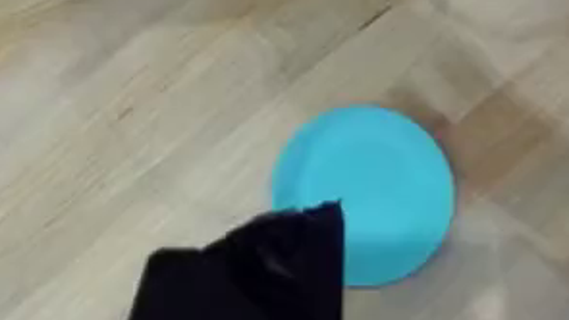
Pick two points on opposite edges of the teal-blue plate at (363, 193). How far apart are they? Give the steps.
Physical size: about 11.7 cm
Opposite edges: (302, 123), (433, 254)
Apparent size = sqrt((433 - 302)^2 + (254 - 123)^2) = 185 px
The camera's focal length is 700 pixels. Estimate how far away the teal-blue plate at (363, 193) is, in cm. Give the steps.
Distance from the camera = focal length * physical size / apparent size = 700 * 11.7 / 185 = 44.3 cm
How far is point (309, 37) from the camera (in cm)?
47.2
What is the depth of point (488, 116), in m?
0.46
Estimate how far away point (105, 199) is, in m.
0.45
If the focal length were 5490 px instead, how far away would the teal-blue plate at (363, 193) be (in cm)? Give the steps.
Distance from the camera = focal length * physical size / apparent size = 5490 * 11.7 / 185 = 347.2 cm
